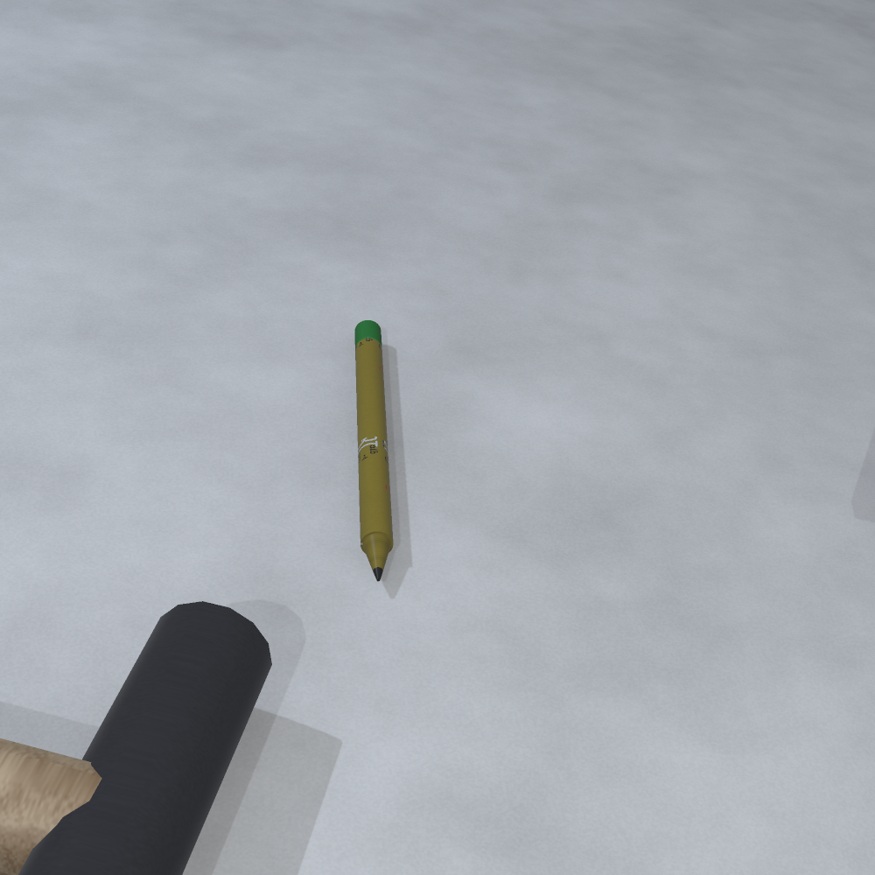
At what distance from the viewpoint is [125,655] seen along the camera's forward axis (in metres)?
0.32

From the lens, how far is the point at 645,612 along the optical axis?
367 millimetres

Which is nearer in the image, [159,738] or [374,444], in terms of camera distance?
[159,738]

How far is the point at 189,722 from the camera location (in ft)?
0.90

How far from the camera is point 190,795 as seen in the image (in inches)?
10.45

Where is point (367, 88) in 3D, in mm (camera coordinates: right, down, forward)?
(-32, -160, 649)

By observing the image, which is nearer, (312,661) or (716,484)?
(312,661)

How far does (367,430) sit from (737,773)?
0.14 m

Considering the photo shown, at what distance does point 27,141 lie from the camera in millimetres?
541

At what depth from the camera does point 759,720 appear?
0.34 metres

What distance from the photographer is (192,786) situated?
0.27 meters

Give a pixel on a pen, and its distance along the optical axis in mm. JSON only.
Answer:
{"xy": [373, 448], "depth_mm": 394}

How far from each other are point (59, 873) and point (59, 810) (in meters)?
0.02

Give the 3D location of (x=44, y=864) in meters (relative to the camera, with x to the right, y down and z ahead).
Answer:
(-0.068, 0.073, 0.244)

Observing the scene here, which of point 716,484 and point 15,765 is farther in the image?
point 716,484

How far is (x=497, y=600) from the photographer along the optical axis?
361 mm

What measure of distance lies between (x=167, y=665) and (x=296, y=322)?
0.638ft

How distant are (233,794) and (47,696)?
0.05 metres
